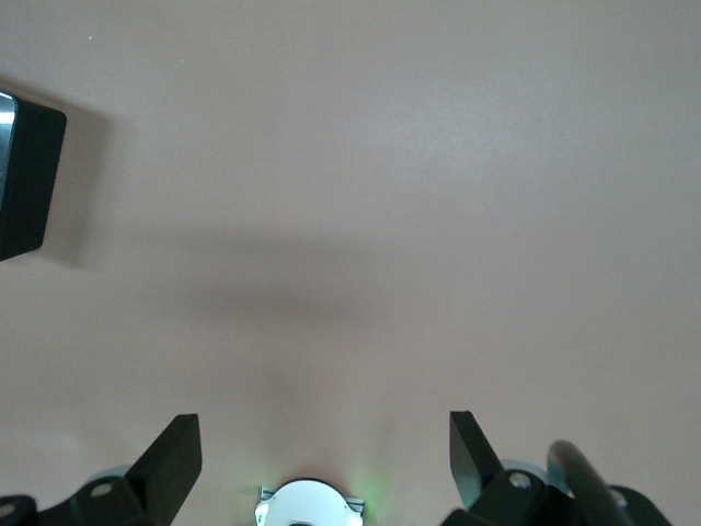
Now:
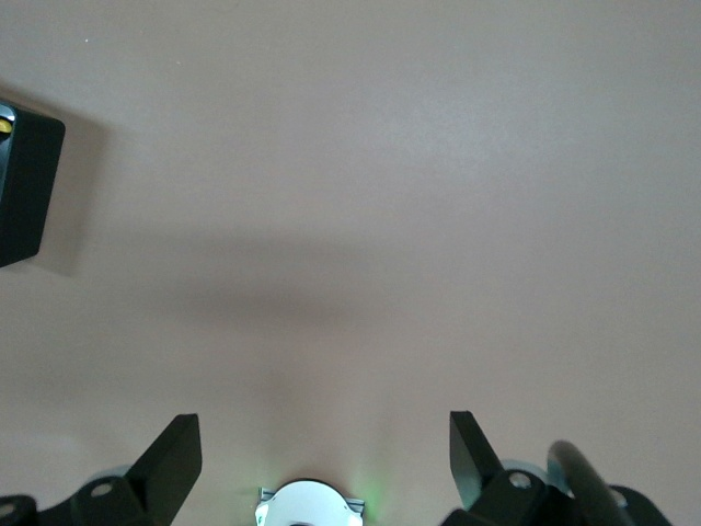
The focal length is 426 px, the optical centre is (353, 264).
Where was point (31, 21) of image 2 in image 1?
[34, 17]
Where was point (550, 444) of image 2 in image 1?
[550, 444]
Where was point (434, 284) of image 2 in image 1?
[436, 284]
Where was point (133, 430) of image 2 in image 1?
[133, 427]
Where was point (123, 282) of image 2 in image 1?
[124, 279]
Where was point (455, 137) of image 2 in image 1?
[458, 137]
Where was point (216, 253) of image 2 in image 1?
[218, 251]
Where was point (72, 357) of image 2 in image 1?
[73, 354]
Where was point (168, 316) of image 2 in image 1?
[169, 314]
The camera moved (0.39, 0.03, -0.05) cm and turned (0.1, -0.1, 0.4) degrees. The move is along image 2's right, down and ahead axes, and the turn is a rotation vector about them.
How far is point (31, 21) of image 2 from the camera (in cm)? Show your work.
In image 1: (34, 17)
Lens distortion: small
With the camera's turn undone = (34, 17) rotated by (-0.1, 0.1, -0.4) degrees = (34, 21)
Shift in x = 34 - 31 = 3 px, too small to triangulate
Depth by eye ≈ 62.0 cm
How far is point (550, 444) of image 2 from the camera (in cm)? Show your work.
In image 1: (550, 444)
Lens distortion: small
With the camera's turn undone = (550, 444) rotated by (-0.1, 0.1, -0.4) degrees = (552, 444)
Shift in x = 552 - 550 = 2 px, too small to triangulate
Depth by eye ≈ 70.2 cm
